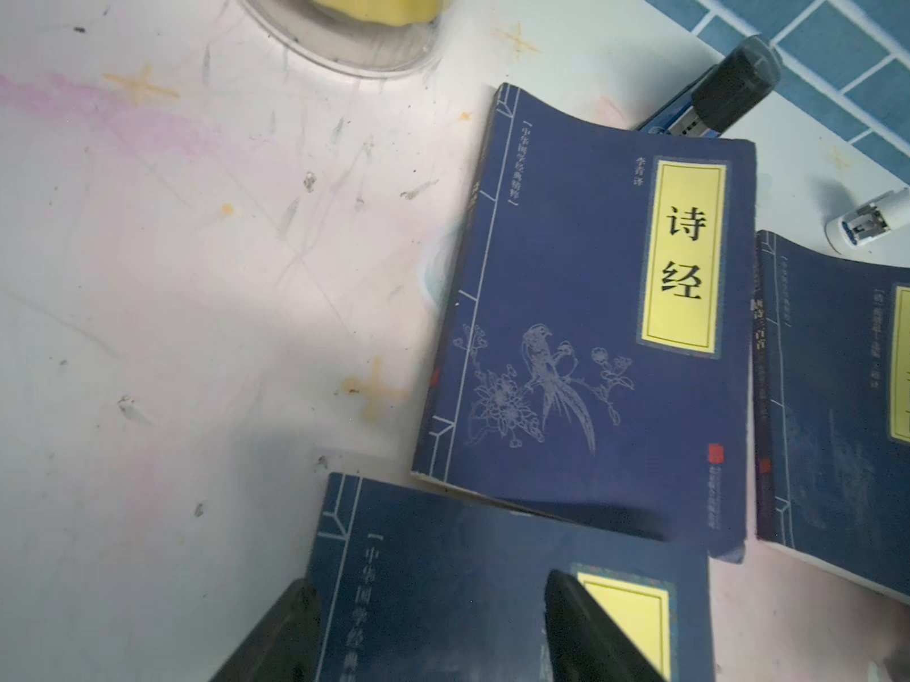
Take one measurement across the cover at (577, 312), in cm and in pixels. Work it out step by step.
True size ≈ 12.9 cm
Edge pixels: (453, 283), (748, 352)
Size in pixels = √((748 − 453)² + (352 − 283)²) = 303 px
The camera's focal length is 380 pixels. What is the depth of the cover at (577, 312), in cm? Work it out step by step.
Depth = focal length × true size / size in pixels = 380 × 12.9 / 303 = 16.2 cm
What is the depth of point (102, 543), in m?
0.10
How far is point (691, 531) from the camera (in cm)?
14.7
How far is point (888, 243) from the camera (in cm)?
31.9
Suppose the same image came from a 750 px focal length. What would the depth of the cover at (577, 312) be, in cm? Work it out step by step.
Depth = focal length × true size / size in pixels = 750 × 12.9 / 303 = 31.9 cm
